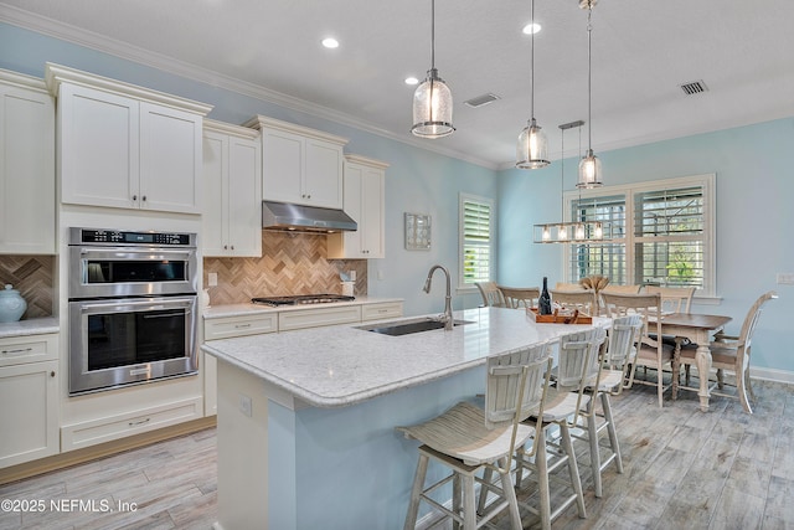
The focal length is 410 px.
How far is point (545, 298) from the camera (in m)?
2.82
